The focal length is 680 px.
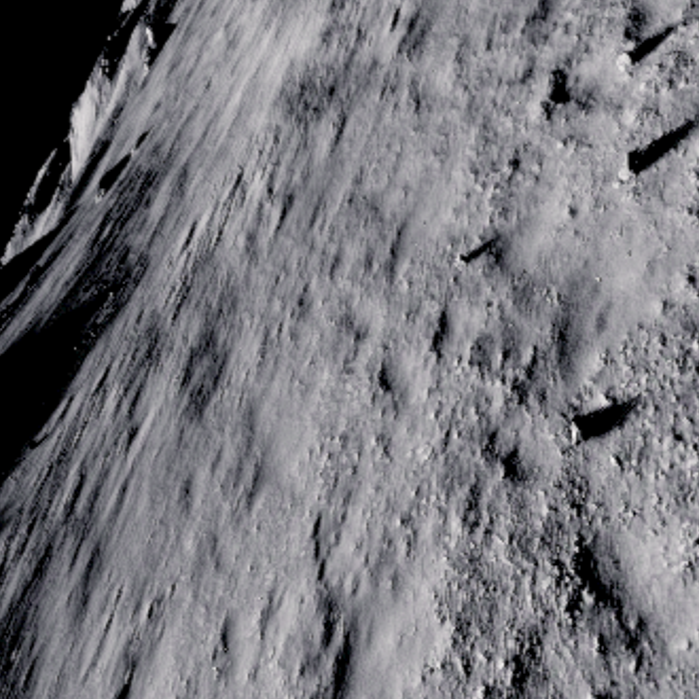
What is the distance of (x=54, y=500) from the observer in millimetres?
20128

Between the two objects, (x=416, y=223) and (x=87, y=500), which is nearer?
(x=416, y=223)

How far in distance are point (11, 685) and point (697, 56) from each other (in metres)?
17.8

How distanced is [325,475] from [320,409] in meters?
1.21

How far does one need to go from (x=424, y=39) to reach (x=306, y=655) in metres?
11.0

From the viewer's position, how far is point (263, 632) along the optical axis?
8444 mm

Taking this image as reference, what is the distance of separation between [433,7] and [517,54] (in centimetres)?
452

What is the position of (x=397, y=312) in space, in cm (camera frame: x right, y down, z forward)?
(65, -51, 926)

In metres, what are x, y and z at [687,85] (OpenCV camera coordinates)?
(3.28, -2.56, 6.58)

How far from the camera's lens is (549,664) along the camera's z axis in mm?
5060

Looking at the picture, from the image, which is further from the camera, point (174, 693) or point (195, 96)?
point (195, 96)

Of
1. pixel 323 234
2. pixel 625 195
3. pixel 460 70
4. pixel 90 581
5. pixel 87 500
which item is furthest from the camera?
pixel 87 500

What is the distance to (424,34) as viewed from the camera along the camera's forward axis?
13.1 metres

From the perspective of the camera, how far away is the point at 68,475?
2019cm

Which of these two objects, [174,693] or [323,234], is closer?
[174,693]

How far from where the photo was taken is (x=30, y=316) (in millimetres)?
46928

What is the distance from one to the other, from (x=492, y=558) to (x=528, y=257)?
3.28 meters

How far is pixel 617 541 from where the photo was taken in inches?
199

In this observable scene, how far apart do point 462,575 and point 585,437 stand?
1695 millimetres

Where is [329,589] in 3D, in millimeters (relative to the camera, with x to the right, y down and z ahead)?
(-229, 2742, 7727)

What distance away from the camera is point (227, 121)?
27.8 m

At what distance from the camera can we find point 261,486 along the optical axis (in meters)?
10.3

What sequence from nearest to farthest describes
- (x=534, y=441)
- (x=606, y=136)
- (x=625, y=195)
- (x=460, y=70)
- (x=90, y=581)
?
(x=534, y=441), (x=625, y=195), (x=606, y=136), (x=460, y=70), (x=90, y=581)
